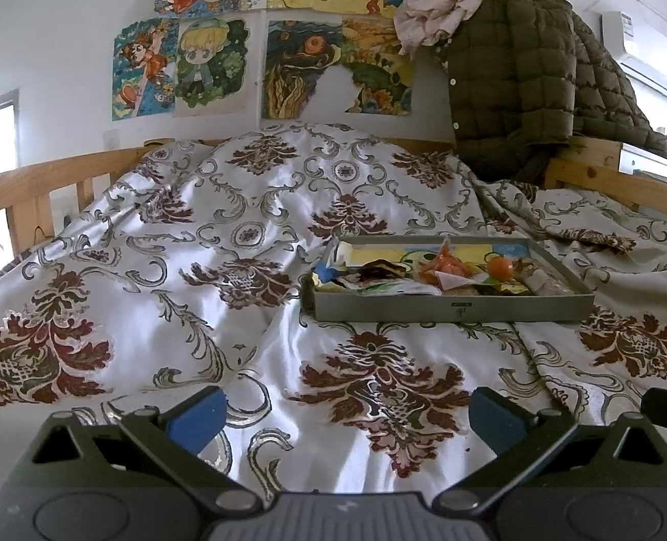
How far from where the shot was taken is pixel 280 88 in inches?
47.57

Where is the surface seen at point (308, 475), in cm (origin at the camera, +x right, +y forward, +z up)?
(-1.6, 20.7, -12.5)

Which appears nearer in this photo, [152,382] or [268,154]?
[152,382]

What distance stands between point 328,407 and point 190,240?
432 mm

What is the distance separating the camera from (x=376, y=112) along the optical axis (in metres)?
1.280

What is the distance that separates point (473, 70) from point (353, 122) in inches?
18.97

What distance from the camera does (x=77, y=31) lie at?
985mm

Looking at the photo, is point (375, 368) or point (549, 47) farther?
point (549, 47)

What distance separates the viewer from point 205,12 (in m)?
1.058

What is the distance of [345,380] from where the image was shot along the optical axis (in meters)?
0.319

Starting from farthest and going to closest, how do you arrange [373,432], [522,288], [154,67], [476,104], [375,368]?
[154,67]
[476,104]
[522,288]
[375,368]
[373,432]

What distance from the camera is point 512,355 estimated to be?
0.365m

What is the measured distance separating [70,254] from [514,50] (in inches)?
42.74

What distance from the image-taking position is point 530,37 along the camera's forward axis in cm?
77.2

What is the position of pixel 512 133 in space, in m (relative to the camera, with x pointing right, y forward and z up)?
(0.483, 0.914, 0.385)

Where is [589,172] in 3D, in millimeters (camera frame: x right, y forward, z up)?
(578, 704, 235)

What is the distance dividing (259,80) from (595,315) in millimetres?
1214

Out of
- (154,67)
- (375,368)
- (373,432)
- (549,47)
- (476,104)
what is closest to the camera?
(373,432)

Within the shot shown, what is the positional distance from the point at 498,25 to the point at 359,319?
37.56 inches

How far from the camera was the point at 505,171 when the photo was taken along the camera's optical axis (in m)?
0.951

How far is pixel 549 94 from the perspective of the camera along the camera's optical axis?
75.6cm

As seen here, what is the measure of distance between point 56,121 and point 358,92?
3.820 ft
